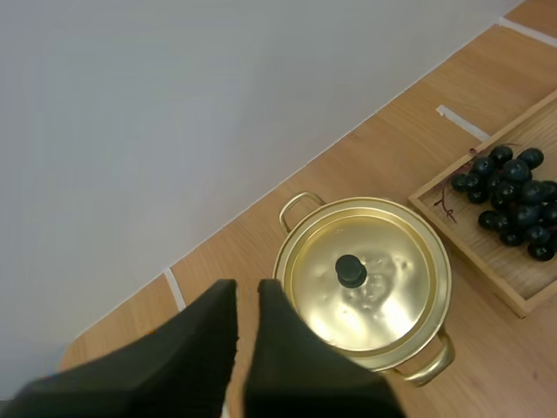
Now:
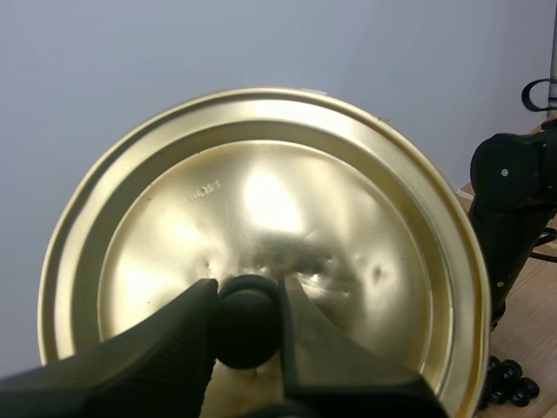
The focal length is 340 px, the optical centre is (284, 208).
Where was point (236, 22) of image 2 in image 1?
out of view
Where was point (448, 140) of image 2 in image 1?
out of view
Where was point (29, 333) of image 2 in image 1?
out of view
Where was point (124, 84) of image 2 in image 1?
out of view
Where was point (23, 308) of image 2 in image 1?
out of view
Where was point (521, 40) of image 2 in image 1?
out of view
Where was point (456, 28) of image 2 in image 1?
out of view
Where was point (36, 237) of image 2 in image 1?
out of view
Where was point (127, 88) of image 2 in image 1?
out of view
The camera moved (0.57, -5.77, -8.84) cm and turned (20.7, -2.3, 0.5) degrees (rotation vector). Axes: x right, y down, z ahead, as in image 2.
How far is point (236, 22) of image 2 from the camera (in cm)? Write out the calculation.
Same point in image 1: out of view, so can't triangulate
Estimated depth ≈ 33.3 cm
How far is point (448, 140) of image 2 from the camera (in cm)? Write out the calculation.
Same point in image 1: out of view, so can't triangulate
Estimated depth ≈ 56.2 cm
